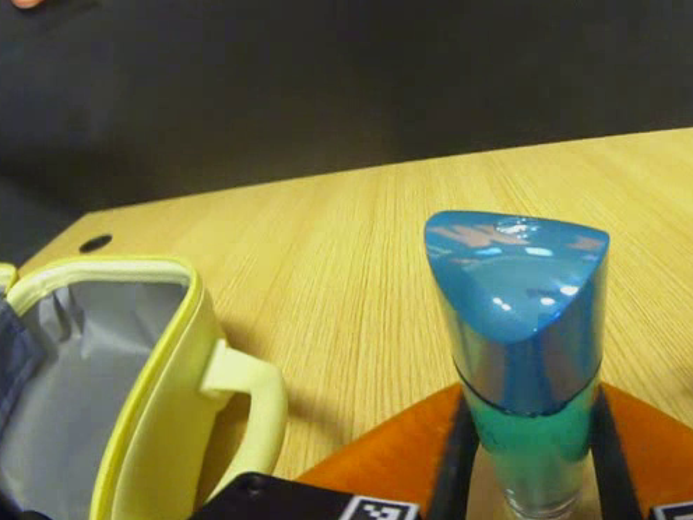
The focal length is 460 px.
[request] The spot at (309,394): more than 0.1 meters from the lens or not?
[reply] Yes.
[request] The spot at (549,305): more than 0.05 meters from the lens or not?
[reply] Yes.
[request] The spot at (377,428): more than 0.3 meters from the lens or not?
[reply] No.
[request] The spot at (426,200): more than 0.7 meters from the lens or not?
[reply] No.
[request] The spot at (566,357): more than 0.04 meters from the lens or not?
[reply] Yes.
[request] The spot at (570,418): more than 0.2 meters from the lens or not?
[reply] No.
